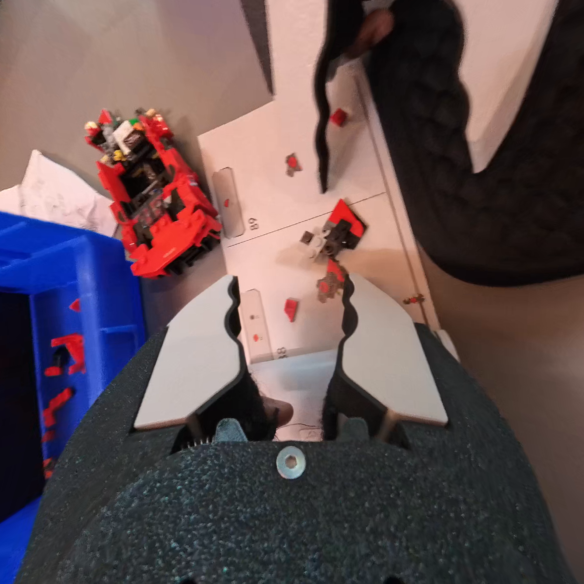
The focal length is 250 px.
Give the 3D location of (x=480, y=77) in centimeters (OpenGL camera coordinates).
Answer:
(7.0, 7.9, -9.0)

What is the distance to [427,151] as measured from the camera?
13.2 centimetres

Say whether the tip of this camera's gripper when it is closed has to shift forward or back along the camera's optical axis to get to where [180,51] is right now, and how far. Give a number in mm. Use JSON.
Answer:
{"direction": "forward", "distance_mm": 59}

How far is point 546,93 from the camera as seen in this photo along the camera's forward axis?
0.385ft

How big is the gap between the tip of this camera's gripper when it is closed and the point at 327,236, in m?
0.035

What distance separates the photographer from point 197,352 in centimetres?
8.1

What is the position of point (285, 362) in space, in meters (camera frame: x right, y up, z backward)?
(-0.004, -0.046, -0.162)

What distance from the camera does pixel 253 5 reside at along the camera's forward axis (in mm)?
102

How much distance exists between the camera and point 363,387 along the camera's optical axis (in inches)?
2.69

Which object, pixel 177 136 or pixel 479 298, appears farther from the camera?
pixel 177 136

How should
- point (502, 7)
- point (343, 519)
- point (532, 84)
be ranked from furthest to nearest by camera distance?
point (532, 84)
point (502, 7)
point (343, 519)

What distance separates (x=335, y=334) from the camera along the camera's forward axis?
0.158 m

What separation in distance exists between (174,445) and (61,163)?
1.029 feet

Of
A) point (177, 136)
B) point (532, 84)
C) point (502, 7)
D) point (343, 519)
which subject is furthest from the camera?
point (177, 136)

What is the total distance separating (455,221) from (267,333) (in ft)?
0.426

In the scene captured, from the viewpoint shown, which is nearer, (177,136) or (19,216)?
(19,216)

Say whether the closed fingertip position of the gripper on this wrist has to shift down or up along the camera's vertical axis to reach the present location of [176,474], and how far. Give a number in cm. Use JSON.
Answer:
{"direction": "down", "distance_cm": 4.5}

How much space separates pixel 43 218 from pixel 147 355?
265 millimetres

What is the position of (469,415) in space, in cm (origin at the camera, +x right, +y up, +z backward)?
(4.4, -3.1, -6.1)

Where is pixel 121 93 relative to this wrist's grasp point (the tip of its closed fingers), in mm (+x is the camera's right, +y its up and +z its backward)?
(-153, 170, -76)

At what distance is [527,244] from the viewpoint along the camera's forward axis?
4.65 inches

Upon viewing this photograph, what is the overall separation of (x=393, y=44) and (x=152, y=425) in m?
0.213

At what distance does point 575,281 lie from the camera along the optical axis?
0.126 metres

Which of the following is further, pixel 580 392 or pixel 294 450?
pixel 580 392

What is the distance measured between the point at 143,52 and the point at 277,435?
0.333 metres

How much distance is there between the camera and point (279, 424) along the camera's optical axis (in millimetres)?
106

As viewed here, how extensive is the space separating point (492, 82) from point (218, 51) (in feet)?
0.659
